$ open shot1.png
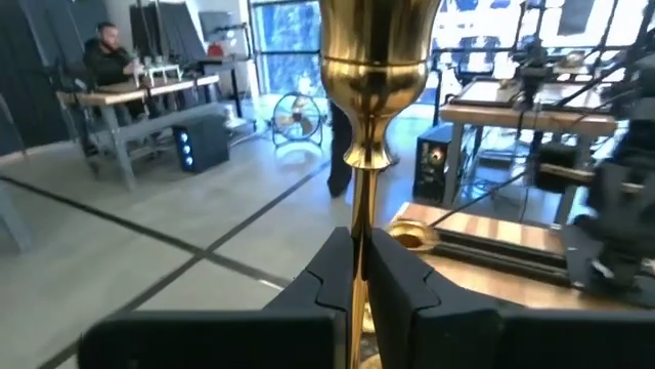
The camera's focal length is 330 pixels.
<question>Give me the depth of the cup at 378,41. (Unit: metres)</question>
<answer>The range from the camera to the cup at 378,41 is 0.07 m.</answer>
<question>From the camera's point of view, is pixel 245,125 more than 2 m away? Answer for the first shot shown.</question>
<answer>Yes.</answer>
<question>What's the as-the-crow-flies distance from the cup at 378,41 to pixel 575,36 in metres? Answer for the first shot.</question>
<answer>The distance separating the cup at 378,41 and pixel 575,36 is roughly 3.52 m.</answer>
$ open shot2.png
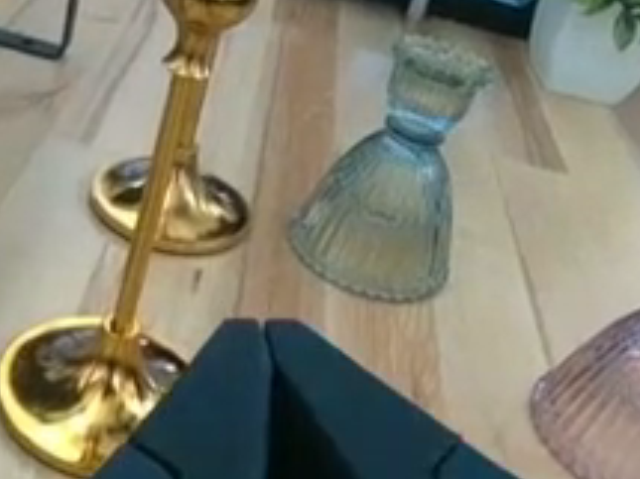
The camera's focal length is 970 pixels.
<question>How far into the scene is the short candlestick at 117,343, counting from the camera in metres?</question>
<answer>The camera sees the short candlestick at 117,343 at a depth of 0.29 m.</answer>
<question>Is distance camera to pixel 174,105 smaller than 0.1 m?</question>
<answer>No.</answer>
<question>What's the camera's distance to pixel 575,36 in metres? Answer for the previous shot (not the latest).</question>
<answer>Along the camera's viewing axis, pixel 575,36 is 2.69 m out.</answer>
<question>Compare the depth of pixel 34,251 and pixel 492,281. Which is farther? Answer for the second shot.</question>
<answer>Comparing how far pixel 34,251 and pixel 492,281 are from the camera, the farther is pixel 492,281.</answer>
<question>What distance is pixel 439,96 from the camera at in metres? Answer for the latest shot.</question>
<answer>The distance between the camera and pixel 439,96 comes out to 0.38 m.</answer>
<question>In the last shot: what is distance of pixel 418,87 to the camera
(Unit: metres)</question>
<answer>The photo places pixel 418,87 at a depth of 0.38 m.</answer>
